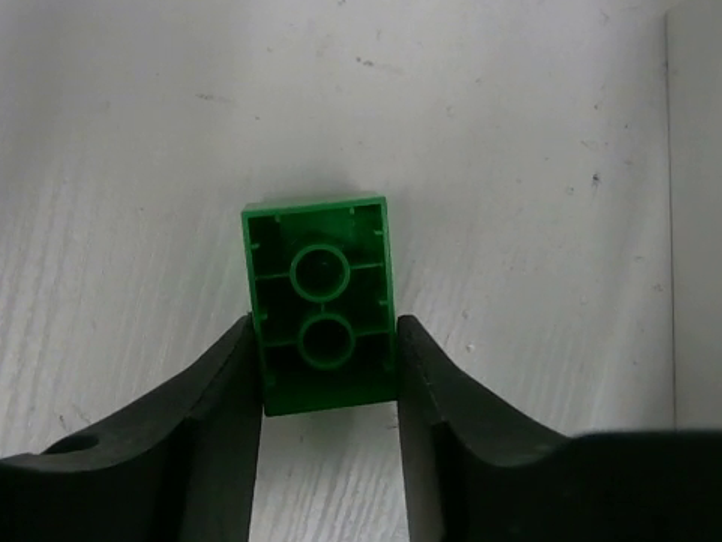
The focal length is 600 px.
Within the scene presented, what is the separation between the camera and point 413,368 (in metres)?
0.112

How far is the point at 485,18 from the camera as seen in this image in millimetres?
158

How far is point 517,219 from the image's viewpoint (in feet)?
0.538

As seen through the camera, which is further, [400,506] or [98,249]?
[400,506]

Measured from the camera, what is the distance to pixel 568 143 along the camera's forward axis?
0.541 ft

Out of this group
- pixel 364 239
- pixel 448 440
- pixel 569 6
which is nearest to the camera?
pixel 448 440

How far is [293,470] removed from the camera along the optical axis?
6.23 inches

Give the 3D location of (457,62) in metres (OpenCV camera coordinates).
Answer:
(0.026, -0.056, 0.157)

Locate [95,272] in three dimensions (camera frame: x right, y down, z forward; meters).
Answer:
(-0.065, 0.000, 0.145)

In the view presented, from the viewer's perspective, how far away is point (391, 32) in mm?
153

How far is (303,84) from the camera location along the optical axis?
0.150 meters

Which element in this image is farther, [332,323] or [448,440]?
[332,323]

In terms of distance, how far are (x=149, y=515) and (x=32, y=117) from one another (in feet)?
0.372

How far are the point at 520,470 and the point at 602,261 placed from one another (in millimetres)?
141

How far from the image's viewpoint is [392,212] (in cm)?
15.7

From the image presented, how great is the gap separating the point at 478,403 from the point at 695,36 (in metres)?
0.127

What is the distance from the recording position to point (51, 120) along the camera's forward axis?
140 millimetres

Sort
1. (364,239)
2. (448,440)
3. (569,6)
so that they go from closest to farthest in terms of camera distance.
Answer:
(448,440) → (364,239) → (569,6)

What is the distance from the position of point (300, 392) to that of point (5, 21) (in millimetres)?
112

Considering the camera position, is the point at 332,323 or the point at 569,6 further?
the point at 569,6

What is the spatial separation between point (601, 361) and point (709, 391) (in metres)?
0.028

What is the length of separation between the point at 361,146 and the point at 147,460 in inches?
4.17

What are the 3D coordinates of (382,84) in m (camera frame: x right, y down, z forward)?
(0.005, -0.049, 0.154)
